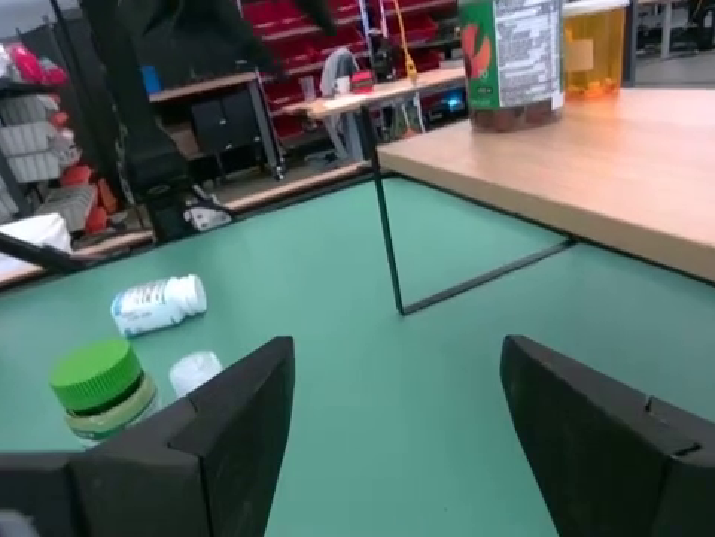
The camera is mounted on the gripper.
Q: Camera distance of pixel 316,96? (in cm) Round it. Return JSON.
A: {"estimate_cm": 330}
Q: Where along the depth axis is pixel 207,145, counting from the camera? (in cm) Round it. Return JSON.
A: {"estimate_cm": 359}
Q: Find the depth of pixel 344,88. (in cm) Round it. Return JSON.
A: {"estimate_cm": 295}
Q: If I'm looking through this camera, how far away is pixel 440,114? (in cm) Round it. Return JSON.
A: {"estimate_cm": 371}
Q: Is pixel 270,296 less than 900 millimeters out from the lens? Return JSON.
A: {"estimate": true}
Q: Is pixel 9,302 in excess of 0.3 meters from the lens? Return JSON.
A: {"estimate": true}
